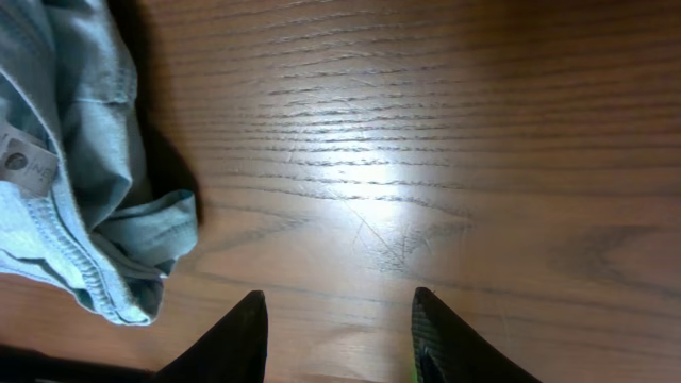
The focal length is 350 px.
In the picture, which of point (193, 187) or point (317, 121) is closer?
point (317, 121)

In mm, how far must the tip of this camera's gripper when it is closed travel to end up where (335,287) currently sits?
128

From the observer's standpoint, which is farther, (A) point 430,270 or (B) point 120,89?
(A) point 430,270

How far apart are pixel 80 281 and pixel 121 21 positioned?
0.13 meters

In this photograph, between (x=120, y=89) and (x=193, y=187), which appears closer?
(x=120, y=89)

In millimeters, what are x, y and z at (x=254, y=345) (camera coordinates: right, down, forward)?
(-19, 36, 80)

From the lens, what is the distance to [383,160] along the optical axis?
164mm

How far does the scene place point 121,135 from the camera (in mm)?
155

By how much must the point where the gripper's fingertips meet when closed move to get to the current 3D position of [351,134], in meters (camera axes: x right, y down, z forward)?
(0.007, -0.060, 0.064)

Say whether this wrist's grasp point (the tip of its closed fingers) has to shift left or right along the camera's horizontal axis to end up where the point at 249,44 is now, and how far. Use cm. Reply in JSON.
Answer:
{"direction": "left", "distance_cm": 3.7}

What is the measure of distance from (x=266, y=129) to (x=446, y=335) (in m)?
0.13

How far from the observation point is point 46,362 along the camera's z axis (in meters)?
0.38

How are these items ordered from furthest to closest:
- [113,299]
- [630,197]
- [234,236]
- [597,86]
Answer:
[234,236] → [113,299] → [630,197] → [597,86]

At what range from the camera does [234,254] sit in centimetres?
22.0

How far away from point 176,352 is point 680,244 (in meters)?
0.36

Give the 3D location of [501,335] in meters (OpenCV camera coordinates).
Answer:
(0.103, 0.091, 0.214)

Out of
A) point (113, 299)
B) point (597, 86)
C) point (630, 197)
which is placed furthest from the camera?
point (113, 299)

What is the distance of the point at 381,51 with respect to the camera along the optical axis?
137 millimetres

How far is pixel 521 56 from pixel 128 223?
193 mm

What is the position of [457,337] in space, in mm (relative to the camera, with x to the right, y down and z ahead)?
(23, 28, 66)

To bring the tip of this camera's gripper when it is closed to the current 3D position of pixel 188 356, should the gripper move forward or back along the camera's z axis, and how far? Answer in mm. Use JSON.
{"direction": "back", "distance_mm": 34}

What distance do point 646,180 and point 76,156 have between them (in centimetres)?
24.7

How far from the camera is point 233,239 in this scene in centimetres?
21.3

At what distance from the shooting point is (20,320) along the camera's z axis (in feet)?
1.10

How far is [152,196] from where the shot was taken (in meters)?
0.19

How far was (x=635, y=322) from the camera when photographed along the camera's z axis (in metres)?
0.19

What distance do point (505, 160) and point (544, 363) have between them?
0.509 feet
